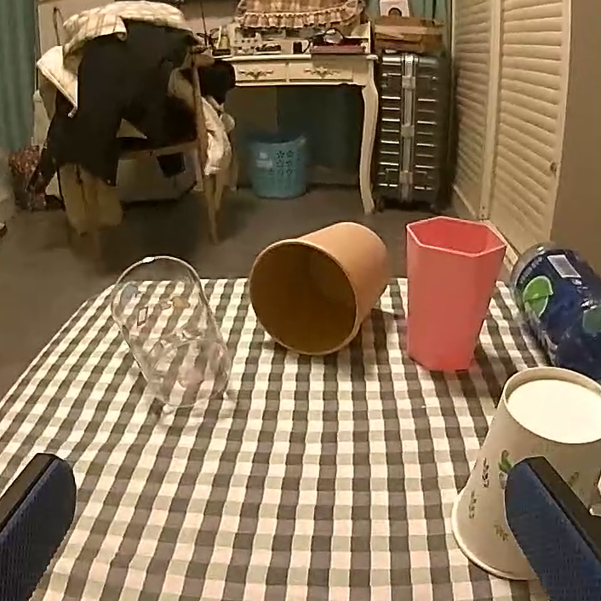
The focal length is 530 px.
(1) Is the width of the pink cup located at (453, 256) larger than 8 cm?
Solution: No.
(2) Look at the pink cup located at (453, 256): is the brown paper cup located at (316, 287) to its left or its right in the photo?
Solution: Left.
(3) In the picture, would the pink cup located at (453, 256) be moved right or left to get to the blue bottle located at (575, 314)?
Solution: Right.
